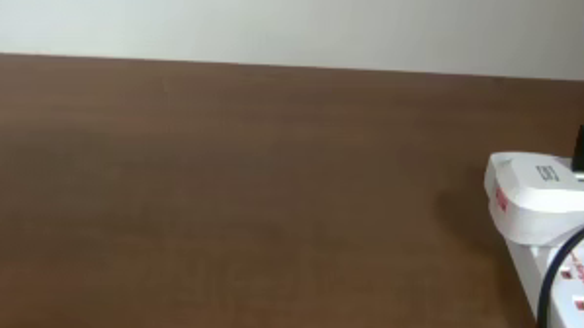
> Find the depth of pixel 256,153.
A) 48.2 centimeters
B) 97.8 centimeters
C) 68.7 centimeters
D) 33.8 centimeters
A) 48.2 centimeters
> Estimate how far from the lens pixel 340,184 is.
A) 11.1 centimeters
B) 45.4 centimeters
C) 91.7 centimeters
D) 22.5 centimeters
B) 45.4 centimeters
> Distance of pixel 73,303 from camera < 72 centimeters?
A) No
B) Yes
B) Yes
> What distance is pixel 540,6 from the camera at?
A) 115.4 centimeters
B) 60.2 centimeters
B) 60.2 centimeters
